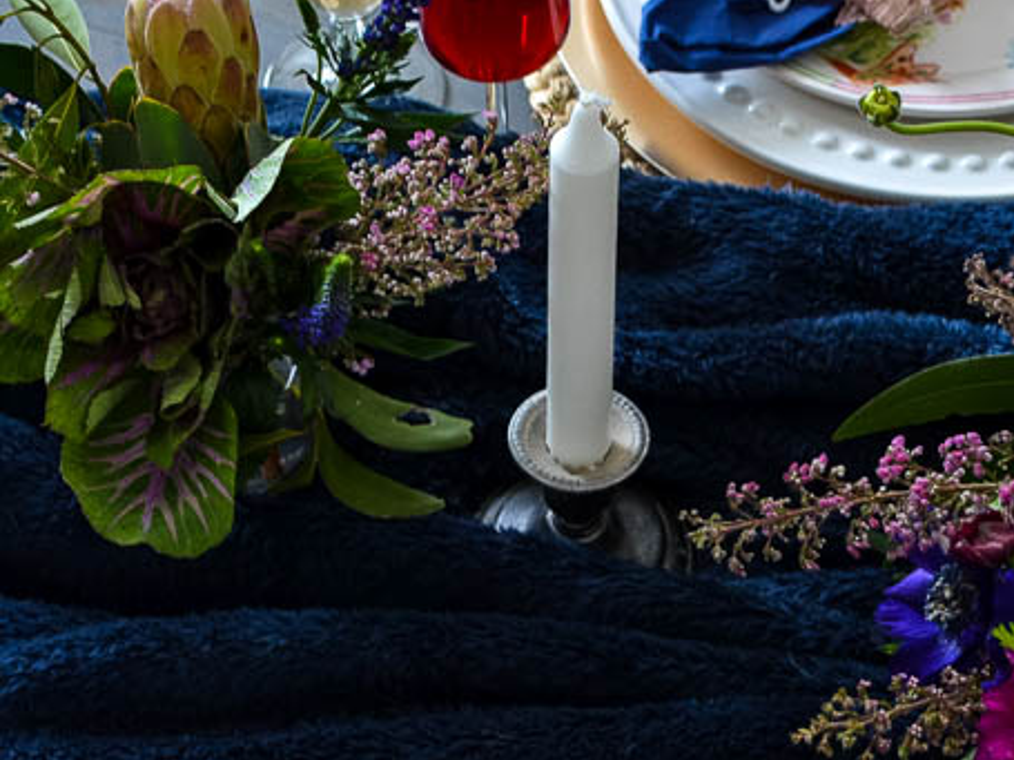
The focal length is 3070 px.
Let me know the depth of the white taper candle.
Approximately 114.7 cm.
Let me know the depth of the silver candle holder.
Approximately 122.3 cm.
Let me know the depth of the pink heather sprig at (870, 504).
Approximately 116.7 cm.
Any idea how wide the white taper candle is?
Roughly 2.5 cm.
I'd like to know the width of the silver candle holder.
Probably around 8.6 cm.
